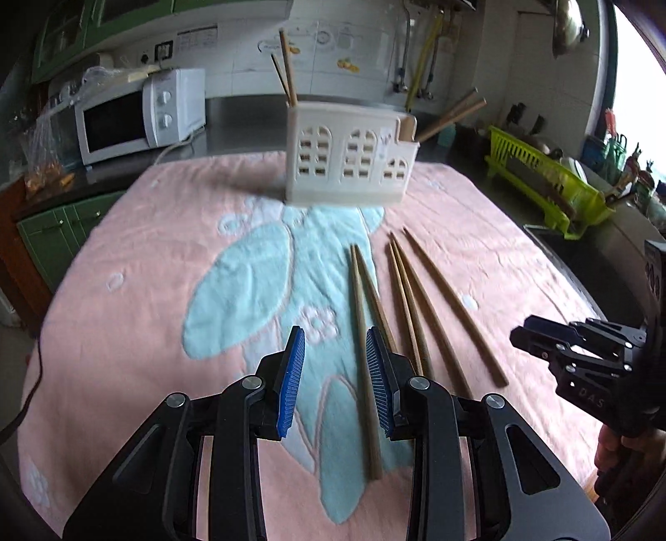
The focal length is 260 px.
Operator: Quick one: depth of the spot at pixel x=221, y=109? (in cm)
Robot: about 83.8 cm
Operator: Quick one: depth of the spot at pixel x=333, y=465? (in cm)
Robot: about 13.6 cm
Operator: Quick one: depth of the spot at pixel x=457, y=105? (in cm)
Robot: about 27.0 cm
